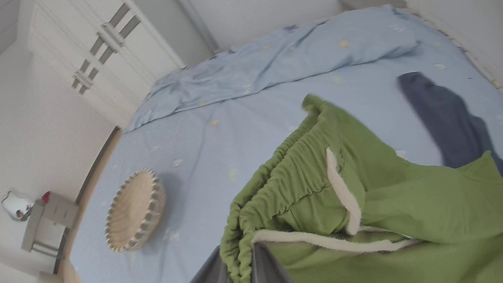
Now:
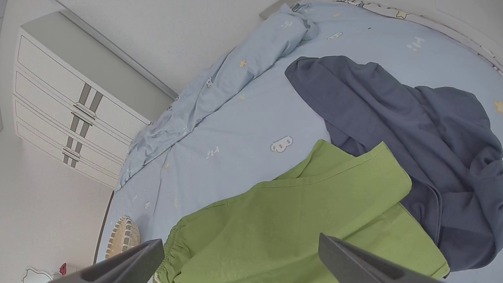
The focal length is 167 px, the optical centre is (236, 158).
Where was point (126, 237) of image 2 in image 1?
[152, 201]
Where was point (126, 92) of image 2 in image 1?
[167, 26]
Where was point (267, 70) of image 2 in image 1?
[368, 63]
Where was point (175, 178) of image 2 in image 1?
[230, 143]
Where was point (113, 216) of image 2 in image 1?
[119, 160]
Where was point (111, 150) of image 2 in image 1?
[128, 86]
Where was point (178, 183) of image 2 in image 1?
[236, 151]
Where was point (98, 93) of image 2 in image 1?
[134, 18]
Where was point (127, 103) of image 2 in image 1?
[165, 37]
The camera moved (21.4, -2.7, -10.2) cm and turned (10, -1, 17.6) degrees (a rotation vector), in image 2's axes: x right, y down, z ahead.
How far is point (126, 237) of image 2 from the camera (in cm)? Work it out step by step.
In image 1: (152, 201)
Lens distortion: too large to triangulate
Estimated depth: about 46.4 cm
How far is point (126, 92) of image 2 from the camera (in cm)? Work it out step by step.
In image 1: (167, 26)
Lens distortion: too large to triangulate
Estimated depth: about 122.7 cm
